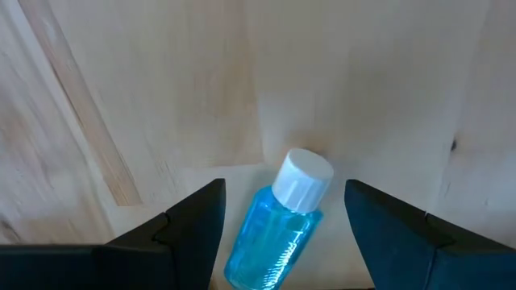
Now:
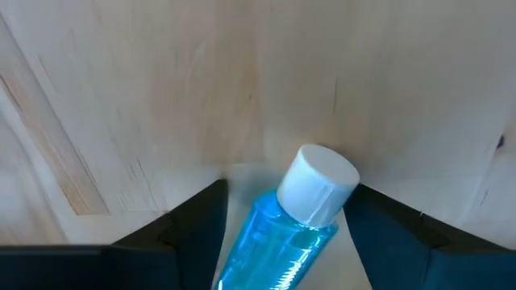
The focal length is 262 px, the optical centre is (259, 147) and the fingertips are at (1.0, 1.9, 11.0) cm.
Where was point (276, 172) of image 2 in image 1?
[272, 170]
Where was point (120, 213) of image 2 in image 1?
[151, 204]
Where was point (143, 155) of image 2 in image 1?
[168, 157]
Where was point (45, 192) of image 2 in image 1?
[95, 189]
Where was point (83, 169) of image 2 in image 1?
[124, 169]
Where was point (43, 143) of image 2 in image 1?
[95, 149]
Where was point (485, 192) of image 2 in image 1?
[448, 184]
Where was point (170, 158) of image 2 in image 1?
[189, 159]
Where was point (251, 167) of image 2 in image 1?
[252, 166]
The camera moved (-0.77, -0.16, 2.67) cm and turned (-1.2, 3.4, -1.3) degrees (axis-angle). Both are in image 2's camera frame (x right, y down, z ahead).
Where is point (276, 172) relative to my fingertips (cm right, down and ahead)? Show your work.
In image 1: (272, 170)
Lens distortion: small
With the camera's turn undone = (272, 170) rotated by (1.2, -3.4, 1.3) degrees = (256, 165)
Shift in x = 256 − 276 = -20 px
Pixels from centre = 256 − 259 = -3 px
Depth = (focal length × move right − pixels from centre × move ahead) ÷ shift = (262 × (-0.77) − (-3) × 2.67) ÷ (-20) = (-201.74 − (-8.01)) ÷ (-20) = -193.73 ÷ (-20) = 9.7 cm
Right of the camera = (x − centre x) × depth ÷ focal length = (276 − 259) × 9.7 ÷ 262 = 0.6 cm
Down from the camera = (y − centre y) × depth ÷ focal length = (172 − 147) × 9.7 ÷ 262 = 0.9 cm
From the fingertips = (right, down, depth) − fingertips = (0.6, 0.9, 9.7) − (1.0, 1.9, 11.0) = (-0.4, -1.0, -1.3) cm
If I closed now, would that point be between the fingertips? maybe
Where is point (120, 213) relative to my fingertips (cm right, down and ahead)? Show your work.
In image 1: (151, 204)
Lens distortion: small
With the camera's turn undone = (151, 204) rotated by (1.2, -3.4, 1.3) degrees = (132, 197)
Shift in y = 197 − 213 = -16 px
Pixels from centre = 197 − 147 = 50 px
Depth = (focal length × move down − pixels from centre × move ahead) ÷ shift = (262 × (-0.16) − 50 × 2.67) ÷ (-16) = (-41.92 − 133.5) ÷ (-16) = -175.42 ÷ (-16) = 11.0 cm
Right of the camera = (x − centre x) × depth ÷ focal length = (120 − 259) × 11.0 ÷ 262 = -5.8 cm
Down from the camera = (y − centre y) × depth ÷ focal length = (213 − 147) × 11.0 ÷ 262 = 2.8 cm
From the fingertips = (right, down, depth) − fingertips = (-5.8, 2.8, 11.0) − (1.0, 1.9, 11.0) = (-6.8, 0.9, 0.0) cm
If I closed now, would that point be between the fingertips? no
